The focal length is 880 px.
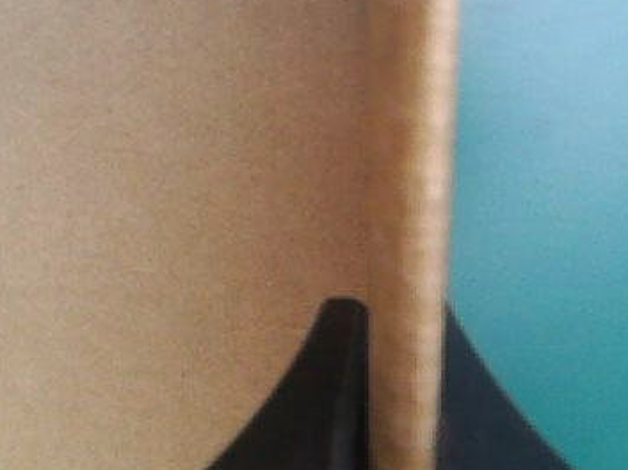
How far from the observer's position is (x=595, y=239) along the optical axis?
0.206m

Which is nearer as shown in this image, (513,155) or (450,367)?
(450,367)

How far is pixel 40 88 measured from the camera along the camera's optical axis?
0.618 feet

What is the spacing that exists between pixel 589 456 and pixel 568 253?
54mm

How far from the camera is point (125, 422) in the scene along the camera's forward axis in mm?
216

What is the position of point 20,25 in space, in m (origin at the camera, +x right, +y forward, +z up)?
(-0.061, 0.184, 0.043)

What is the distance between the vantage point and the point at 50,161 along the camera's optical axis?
19.4cm

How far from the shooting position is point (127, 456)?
22.0cm

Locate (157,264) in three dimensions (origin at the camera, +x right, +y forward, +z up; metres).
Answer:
(-0.035, 0.202, -0.006)

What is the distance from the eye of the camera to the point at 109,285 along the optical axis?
204 millimetres

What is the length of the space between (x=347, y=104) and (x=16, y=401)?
0.103 meters

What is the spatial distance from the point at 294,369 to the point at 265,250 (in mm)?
101

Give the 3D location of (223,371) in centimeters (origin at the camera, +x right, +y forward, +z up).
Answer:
(-2.1, 21.1, -3.1)

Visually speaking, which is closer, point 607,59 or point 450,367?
point 450,367

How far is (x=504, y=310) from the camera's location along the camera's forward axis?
21.2 centimetres

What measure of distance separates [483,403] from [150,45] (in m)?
0.120

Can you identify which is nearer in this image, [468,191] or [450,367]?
[450,367]

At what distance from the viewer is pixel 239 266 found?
202 millimetres

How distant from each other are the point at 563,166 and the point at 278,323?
0.246ft

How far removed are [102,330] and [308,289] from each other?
4.8cm

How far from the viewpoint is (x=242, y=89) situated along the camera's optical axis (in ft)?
0.614
